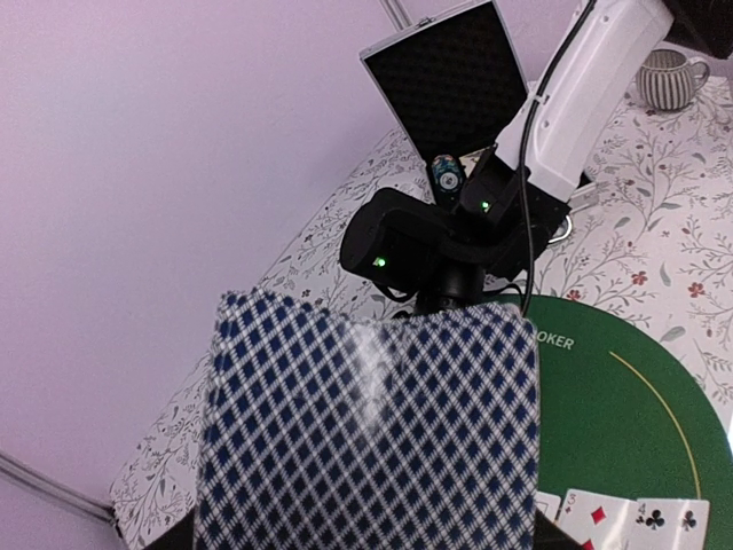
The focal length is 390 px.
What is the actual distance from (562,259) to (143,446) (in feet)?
2.278

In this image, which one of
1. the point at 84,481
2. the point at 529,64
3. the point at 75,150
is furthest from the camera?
the point at 529,64

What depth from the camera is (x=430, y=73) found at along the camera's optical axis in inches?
19.50

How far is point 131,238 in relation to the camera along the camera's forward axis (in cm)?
52.9

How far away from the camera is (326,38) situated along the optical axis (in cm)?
70.5

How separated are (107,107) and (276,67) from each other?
1.040 feet

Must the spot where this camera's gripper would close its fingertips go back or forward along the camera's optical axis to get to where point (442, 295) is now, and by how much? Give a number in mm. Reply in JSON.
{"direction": "forward", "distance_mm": 210}

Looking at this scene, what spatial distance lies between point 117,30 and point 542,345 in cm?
71.6

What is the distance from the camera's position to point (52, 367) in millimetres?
456

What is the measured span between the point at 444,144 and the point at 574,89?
1.213 feet

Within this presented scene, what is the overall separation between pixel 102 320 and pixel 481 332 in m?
0.618

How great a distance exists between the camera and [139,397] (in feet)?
1.844

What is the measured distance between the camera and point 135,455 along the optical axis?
0.544 meters

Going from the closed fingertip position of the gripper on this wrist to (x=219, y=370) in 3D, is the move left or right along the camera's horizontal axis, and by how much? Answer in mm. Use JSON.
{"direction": "left", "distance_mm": 26}

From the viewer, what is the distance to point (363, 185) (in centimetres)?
73.8

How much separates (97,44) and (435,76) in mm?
514

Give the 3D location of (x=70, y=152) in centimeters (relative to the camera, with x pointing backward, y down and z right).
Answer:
(-44.1, -17.1, -42.7)

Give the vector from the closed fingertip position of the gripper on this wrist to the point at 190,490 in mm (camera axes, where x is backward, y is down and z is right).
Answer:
(-344, 248, -235)

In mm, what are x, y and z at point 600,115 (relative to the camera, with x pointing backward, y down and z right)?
(-231, -112, 171)

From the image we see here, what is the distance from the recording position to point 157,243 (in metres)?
0.561

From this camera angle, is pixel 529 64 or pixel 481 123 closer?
pixel 481 123

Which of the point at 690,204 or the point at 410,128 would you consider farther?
the point at 410,128

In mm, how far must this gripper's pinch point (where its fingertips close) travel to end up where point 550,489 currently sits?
249

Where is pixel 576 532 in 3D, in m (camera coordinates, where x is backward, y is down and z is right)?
(-0.215, 0.195, 0.158)

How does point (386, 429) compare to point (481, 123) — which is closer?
point (386, 429)

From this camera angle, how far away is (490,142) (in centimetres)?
56.7

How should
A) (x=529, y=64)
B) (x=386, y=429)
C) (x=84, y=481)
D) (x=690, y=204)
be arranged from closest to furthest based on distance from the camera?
(x=386, y=429), (x=690, y=204), (x=84, y=481), (x=529, y=64)
